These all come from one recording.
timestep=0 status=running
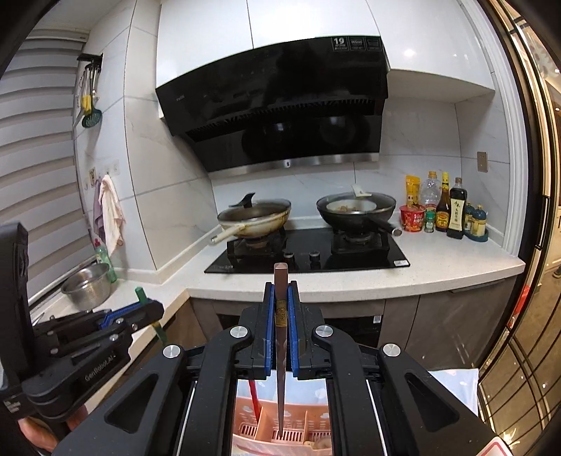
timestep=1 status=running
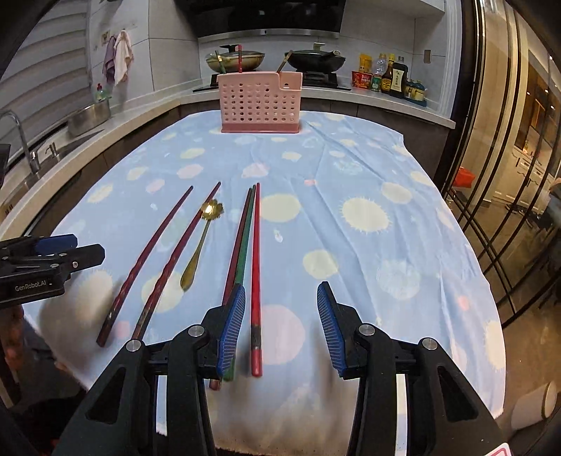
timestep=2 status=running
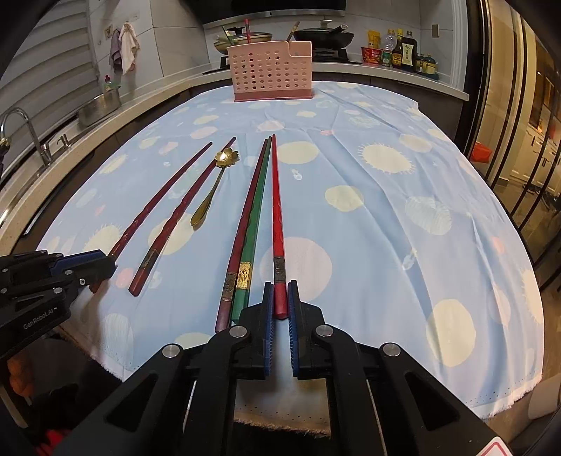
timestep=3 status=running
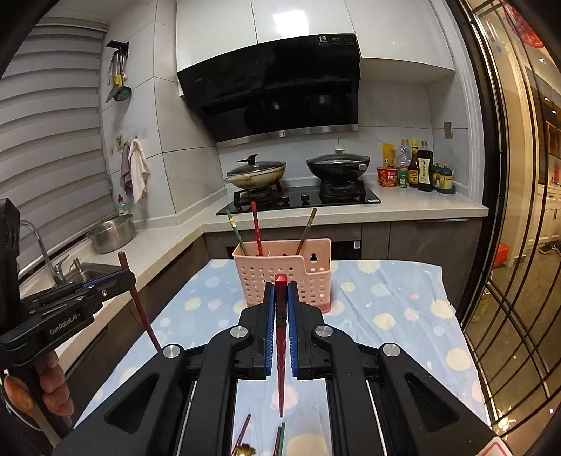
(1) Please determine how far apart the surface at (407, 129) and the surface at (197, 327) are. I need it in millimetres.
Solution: The surface at (407, 129) and the surface at (197, 327) are 1478 mm apart.
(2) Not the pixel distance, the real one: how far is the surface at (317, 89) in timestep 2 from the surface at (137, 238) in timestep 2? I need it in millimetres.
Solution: The Euclidean distance from the surface at (317, 89) in timestep 2 to the surface at (137, 238) in timestep 2 measures 551 mm.
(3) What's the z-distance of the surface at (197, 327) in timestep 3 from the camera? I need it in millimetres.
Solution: Looking through the camera, the surface at (197, 327) in timestep 3 is about 426 mm away.
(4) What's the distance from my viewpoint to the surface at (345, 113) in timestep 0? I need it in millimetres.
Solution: Measured from the camera, the surface at (345, 113) in timestep 0 is 775 mm away.
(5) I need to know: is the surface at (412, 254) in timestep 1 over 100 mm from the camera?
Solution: Yes
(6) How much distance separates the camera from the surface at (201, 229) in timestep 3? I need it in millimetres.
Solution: Looking through the camera, the surface at (201, 229) in timestep 3 is about 919 mm away.
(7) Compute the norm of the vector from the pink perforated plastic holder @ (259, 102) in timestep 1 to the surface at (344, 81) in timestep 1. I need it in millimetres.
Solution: The 3D distance between the pink perforated plastic holder @ (259, 102) in timestep 1 and the surface at (344, 81) in timestep 1 comes to 1085 mm.
